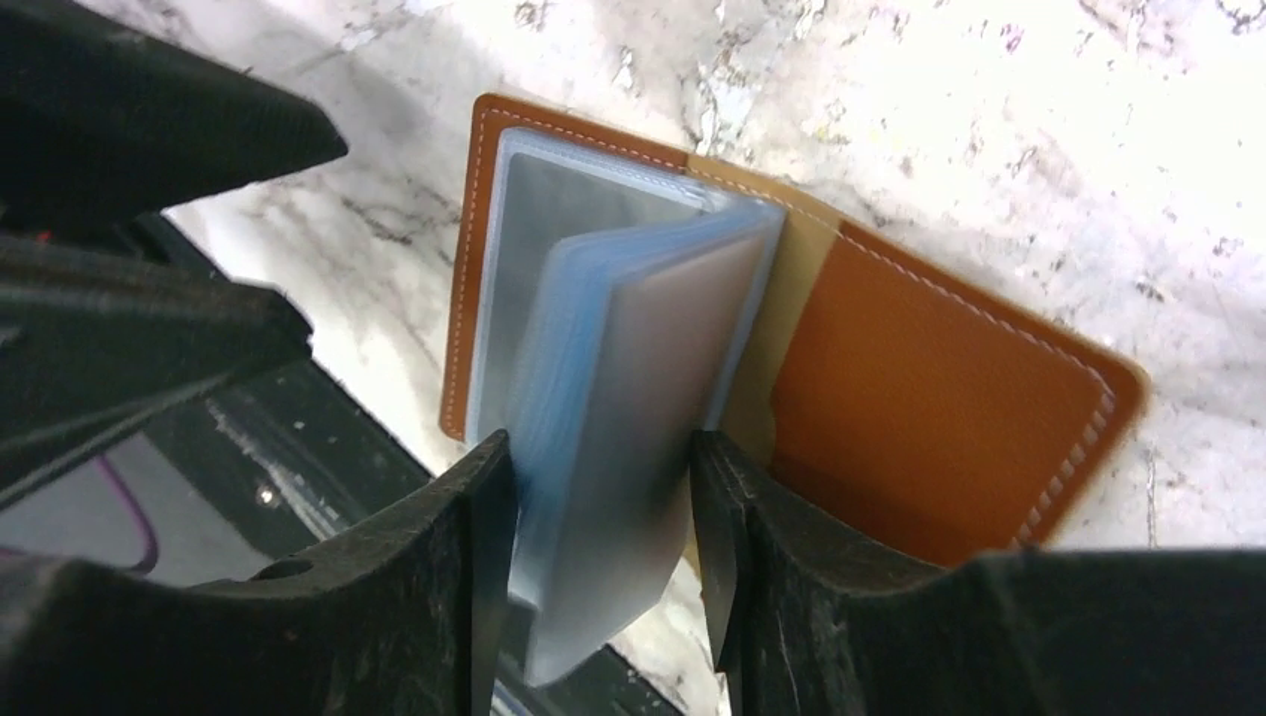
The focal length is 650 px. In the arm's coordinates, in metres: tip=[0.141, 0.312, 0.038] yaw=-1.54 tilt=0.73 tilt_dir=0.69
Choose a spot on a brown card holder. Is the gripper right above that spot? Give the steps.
Brown card holder: at (956, 403)
Where the gripper would land: (660, 402)
Offset right in the picture ≈ 0.070 m
Offset up in the picture ≈ 0.014 m
Picture right, in the arm's axes = (cos(yaw), sin(yaw)) = (cos(-1.54), sin(-1.54)) = (0.031, -1.000)
Picture up, in the arm's axes = (-sin(yaw), cos(yaw)) = (1.000, 0.031)
Move = offset right × picture right + offset up × picture up = 0.070 × (0.031, -1.000) + 0.014 × (1.000, 0.031) = (0.016, -0.070) m
Target = tip + move = (0.141, 0.312) + (0.016, -0.070) = (0.157, 0.242) m
Distance to move = √(0.016² + (-0.070)²) = 0.072 m
Lined up (within 0.02 m)? 0.072 ≥ 0.02, so no
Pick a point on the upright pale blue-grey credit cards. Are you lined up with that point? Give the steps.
Upright pale blue-grey credit cards: at (627, 343)
Where the gripper would land: (660, 402)
Offset right in the picture ≈ 0.018 m (measured parallel to the ground, though from here the point appears left of the landing spot)
Offset up in the picture ≈ 0.031 m
Picture right, in the arm's axes = (cos(yaw), sin(yaw)) = (cos(-1.54), sin(-1.54)) = (0.031, -1.000)
Picture up, in the arm's axes = (-sin(yaw), cos(yaw)) = (1.000, 0.031)
Move = offset right × picture right + offset up × picture up = 0.018 × (0.031, -1.000) + 0.031 × (1.000, 0.031) = (0.032, -0.017) m
Target = tip + move = (0.141, 0.312) + (0.032, -0.017) = (0.173, 0.295) m
Distance to move = √(0.032² + (-0.017)²) = 0.036 m
Lined up (within 0.02 m)? 0.036 ≥ 0.02, so no
